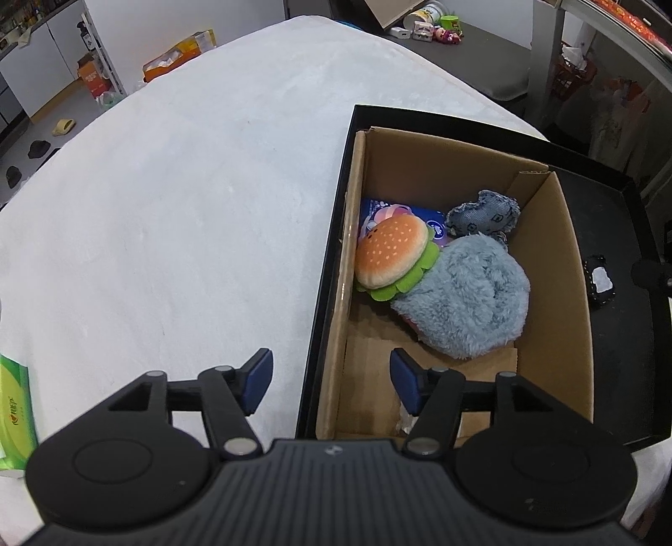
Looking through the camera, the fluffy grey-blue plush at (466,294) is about 16.7 cm away.
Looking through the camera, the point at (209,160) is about 31.1 cm away.
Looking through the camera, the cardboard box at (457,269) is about 17.1 cm away.
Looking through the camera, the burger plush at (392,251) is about 18.2 cm away.
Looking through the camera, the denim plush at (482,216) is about 21.5 cm away.
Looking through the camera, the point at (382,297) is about 19.0 cm away.
